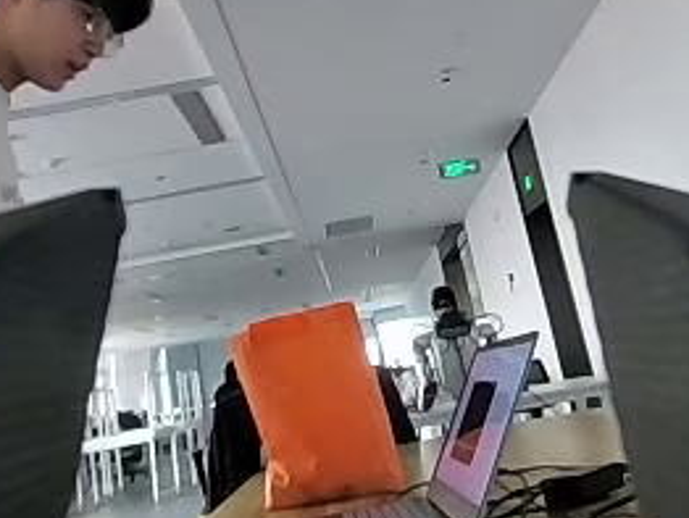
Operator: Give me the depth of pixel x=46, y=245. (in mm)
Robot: 77 mm
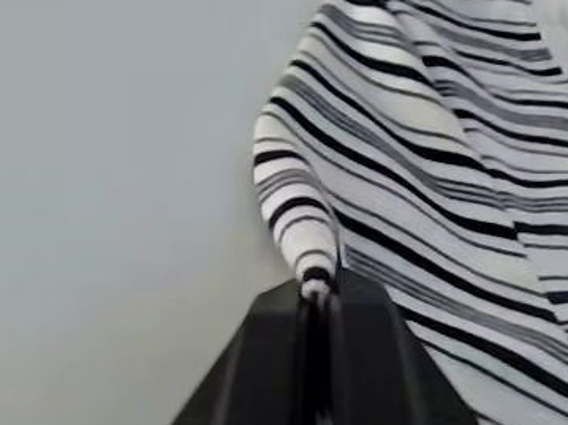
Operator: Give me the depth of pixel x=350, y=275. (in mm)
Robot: 89 mm
